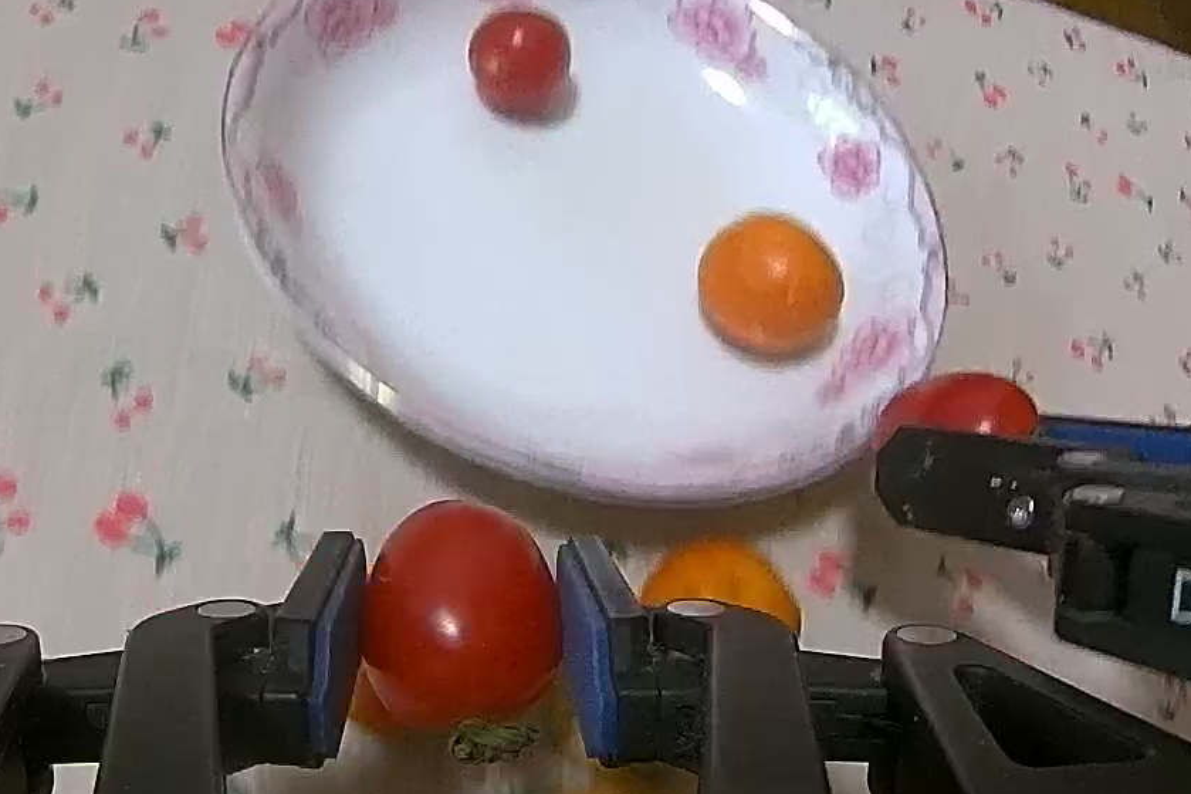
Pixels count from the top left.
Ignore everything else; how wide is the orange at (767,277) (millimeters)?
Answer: The estimated width of the orange at (767,277) is 36 mm.
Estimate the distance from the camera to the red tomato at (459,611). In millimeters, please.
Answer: Looking through the camera, the red tomato at (459,611) is about 138 mm away.
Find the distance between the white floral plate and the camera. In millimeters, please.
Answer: The camera sees the white floral plate at a depth of 260 mm.
